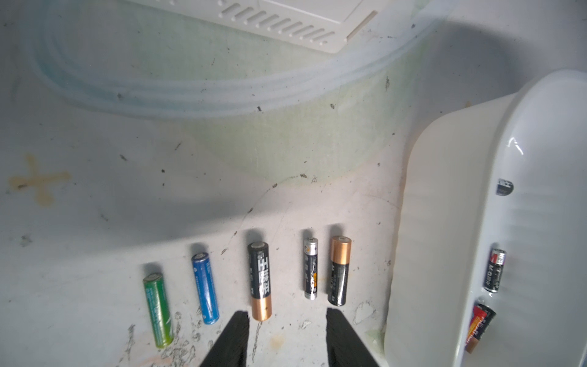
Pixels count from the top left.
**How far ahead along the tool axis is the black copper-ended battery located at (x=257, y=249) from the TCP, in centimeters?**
To be level with the black copper-ended battery located at (x=257, y=249), the gripper must still advance 4.0 centimeters.

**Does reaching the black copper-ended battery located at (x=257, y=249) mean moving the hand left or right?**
Relative to my fingers, the black copper-ended battery located at (x=257, y=249) is on my left.

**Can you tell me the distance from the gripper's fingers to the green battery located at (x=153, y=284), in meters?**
Straight-line range from the fingertips to the green battery located at (x=153, y=284): 0.083 meters.

